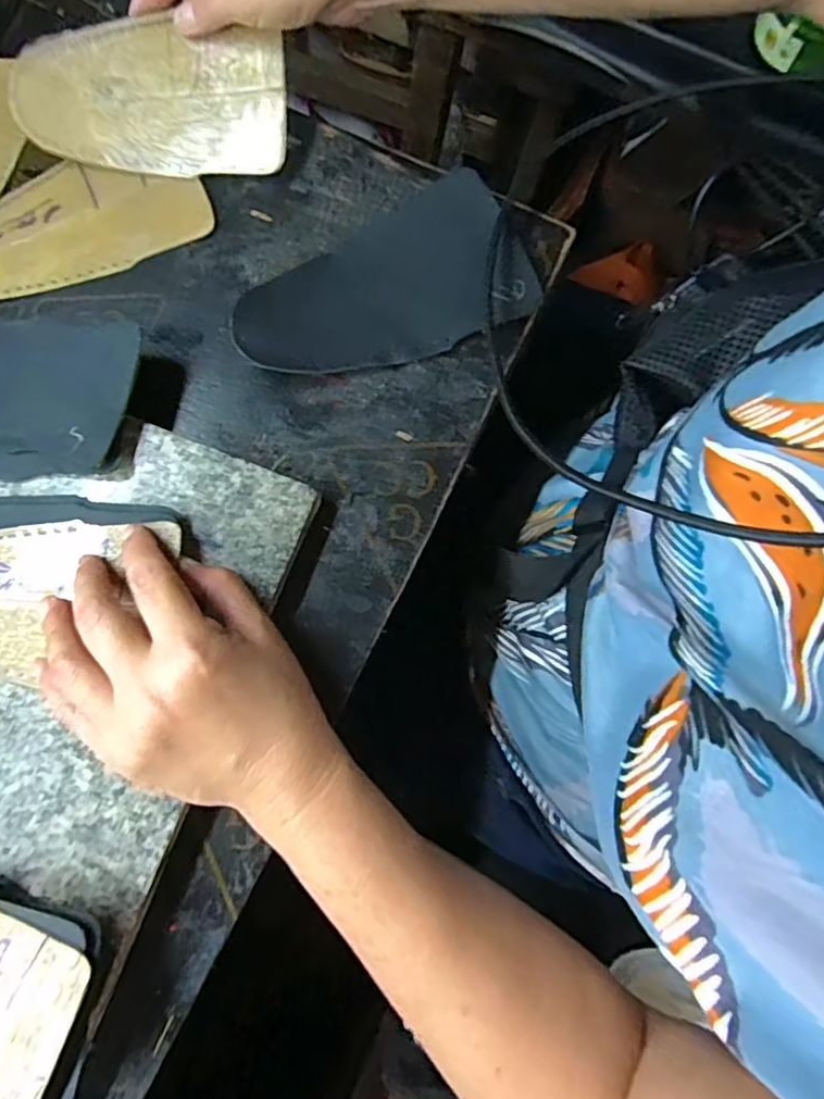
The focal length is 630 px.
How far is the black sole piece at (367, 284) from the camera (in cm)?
35.4
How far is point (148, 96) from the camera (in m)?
0.360
